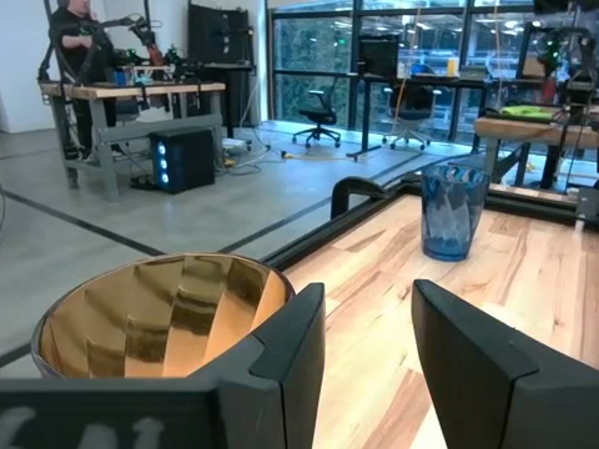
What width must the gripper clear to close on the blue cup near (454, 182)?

2.9 inches

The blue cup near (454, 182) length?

5.0 inches

